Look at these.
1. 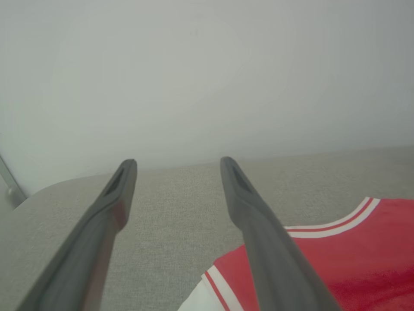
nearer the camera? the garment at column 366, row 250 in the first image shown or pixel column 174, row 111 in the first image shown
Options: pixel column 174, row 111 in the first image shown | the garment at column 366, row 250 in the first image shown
the garment at column 366, row 250 in the first image shown

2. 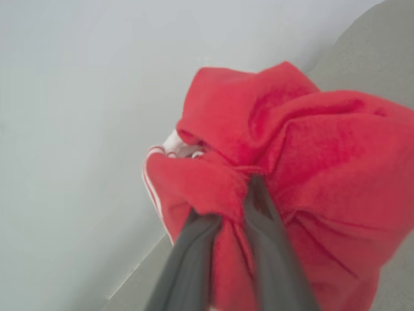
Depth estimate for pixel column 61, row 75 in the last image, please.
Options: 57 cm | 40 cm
40 cm

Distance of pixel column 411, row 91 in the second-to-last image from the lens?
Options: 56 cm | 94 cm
56 cm

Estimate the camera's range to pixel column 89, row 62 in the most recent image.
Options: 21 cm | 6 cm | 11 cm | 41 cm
41 cm

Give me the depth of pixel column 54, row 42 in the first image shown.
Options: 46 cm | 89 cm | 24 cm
46 cm

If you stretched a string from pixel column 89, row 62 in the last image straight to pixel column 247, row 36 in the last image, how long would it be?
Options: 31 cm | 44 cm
31 cm

